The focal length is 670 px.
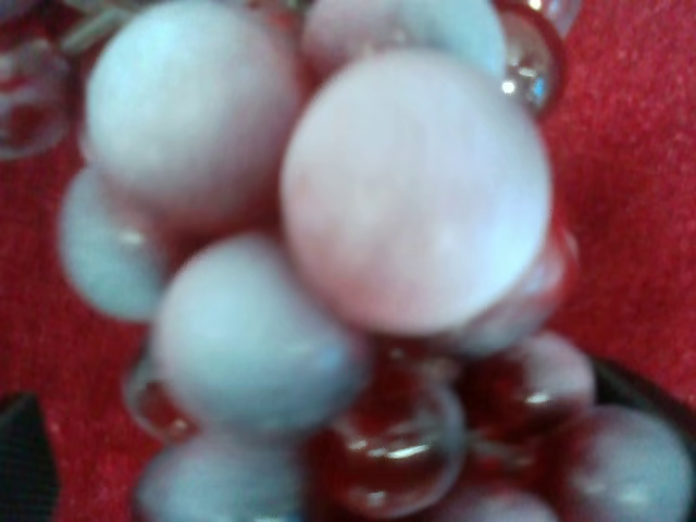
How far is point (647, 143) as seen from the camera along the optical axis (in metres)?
0.129

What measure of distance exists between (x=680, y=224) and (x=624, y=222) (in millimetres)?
10

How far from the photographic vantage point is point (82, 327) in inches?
5.88

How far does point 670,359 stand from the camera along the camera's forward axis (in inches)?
5.39

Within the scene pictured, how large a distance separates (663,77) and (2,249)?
14.0 cm

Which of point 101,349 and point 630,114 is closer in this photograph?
point 630,114

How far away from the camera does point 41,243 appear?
0.480 feet

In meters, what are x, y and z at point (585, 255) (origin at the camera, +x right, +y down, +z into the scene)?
(0.046, -0.004, 0.134)

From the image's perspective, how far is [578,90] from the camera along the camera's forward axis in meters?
0.128

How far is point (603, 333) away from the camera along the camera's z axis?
137 mm

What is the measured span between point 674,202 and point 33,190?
0.131 m

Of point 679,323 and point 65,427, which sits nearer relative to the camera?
point 679,323

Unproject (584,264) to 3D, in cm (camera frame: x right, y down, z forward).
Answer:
(4.6, -0.2, 13.4)

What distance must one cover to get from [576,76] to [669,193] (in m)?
0.029

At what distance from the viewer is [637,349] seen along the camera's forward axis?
13.7 centimetres

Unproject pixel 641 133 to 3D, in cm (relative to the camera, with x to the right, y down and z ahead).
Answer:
(5.5, -2.7, 12.8)

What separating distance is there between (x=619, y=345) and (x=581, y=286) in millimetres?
15

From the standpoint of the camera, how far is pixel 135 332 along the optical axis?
0.148 m

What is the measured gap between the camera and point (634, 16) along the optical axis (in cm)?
12.4

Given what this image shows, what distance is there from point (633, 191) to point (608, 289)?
2.0cm
